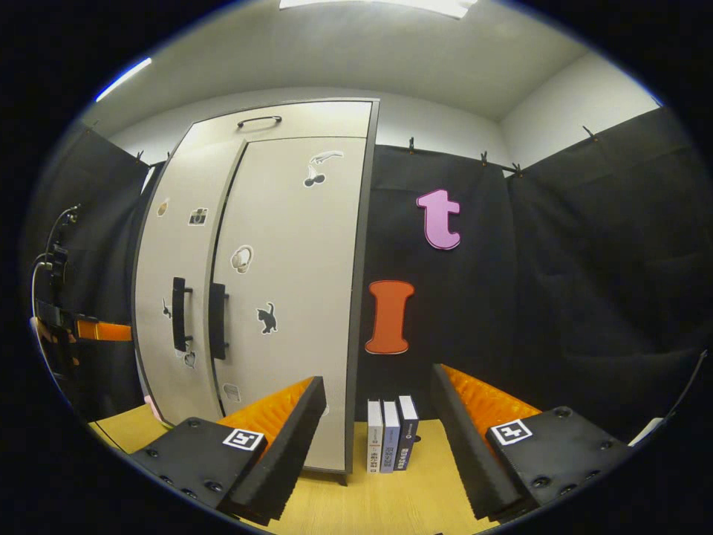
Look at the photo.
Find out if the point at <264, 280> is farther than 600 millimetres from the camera no
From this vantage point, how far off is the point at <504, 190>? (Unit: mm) approx. 971 millimetres
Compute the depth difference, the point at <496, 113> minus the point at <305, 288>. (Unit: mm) approx. 1324 millimetres
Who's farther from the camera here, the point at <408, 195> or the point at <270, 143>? the point at <408, 195>
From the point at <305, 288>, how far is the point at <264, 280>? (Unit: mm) approx. 75 millimetres
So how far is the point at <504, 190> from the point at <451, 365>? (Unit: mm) approx. 977 millimetres
